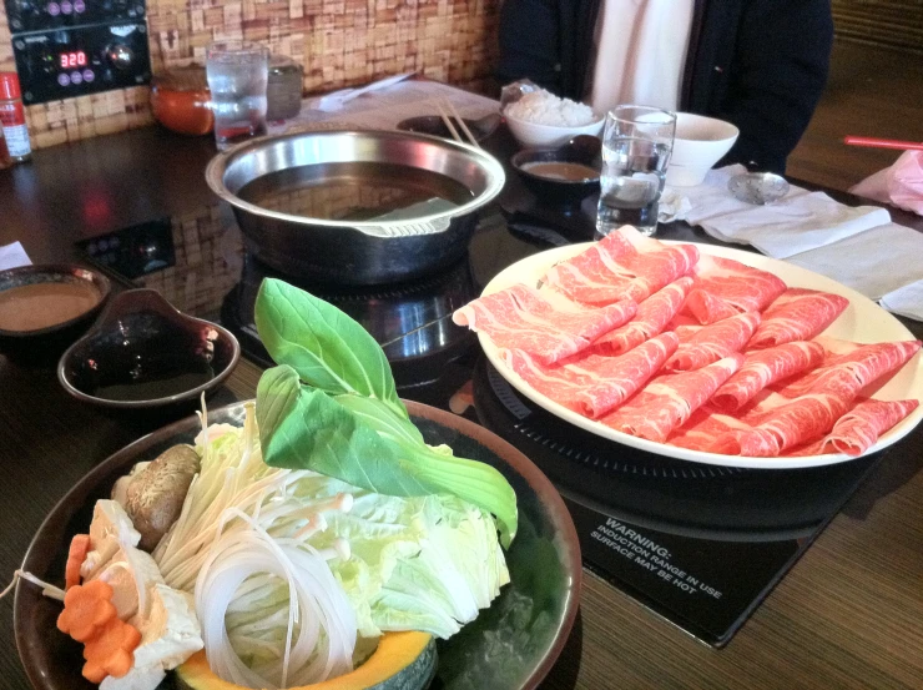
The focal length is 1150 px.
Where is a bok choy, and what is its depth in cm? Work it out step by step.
Location: (353, 409)
Edges: (256, 322), (508, 544)
Span in the image = √((508 - 256)² + (544 - 322)²) = 336 px
Real span ≈ 15.6 cm
Depth = focal length · real span / span in the image = 1150 · 15.6 / 336 = 53.4 cm
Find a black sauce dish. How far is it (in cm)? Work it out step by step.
Location: (147, 358)
Edges: (57, 366), (240, 351)
Span in the image = √((240 - 57)² + (366 - 351)²) = 184 px
Real span ≈ 11.0 cm
Depth = focal length · real span / span in the image = 1150 · 11.0 / 184 = 68.8 cm
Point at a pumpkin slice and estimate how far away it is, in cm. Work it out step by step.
Location: (373, 674)
Edges: (178, 681), (435, 659)
Span in the image = √((435 - 178)² + (681 - 659)²) = 258 px
Real span ≈ 11.3 cm
Depth = focal length · real span / span in the image = 1150 · 11.3 / 258 = 50.4 cm
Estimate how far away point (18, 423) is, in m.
0.694
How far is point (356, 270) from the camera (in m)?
0.809
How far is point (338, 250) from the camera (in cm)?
79.1
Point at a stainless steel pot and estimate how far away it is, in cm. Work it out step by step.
Location: (356, 236)
Edges: (213, 191), (485, 204)
Span in the image = √((485 - 213)² + (204 - 191)²) = 272 px
Real span ≈ 19.4 cm
Depth = focal length · real span / span in the image = 1150 · 19.4 / 272 = 82.0 cm
